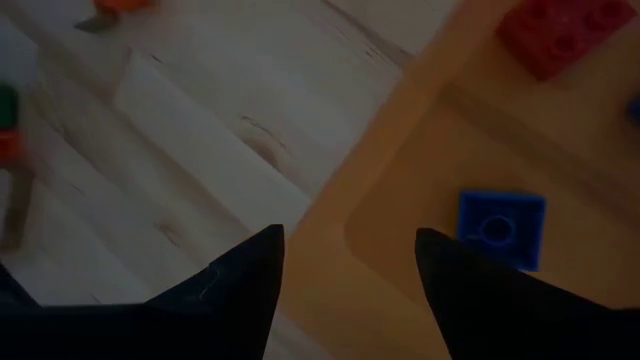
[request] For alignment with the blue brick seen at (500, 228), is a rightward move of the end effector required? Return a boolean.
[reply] true
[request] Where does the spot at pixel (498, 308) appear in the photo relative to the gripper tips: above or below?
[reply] below
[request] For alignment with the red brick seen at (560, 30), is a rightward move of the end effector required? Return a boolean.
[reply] true
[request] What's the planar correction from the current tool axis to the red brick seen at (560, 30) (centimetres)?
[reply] 8.0 centimetres right, then 6.7 centimetres up
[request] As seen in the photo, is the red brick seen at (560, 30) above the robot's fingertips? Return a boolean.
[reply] true
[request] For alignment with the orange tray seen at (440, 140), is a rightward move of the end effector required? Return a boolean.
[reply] true
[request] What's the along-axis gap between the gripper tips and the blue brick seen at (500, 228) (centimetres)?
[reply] ~2.9 centimetres
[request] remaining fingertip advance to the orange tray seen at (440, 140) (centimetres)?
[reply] ~6.2 centimetres
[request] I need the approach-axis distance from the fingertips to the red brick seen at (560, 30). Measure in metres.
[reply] ~0.040 metres
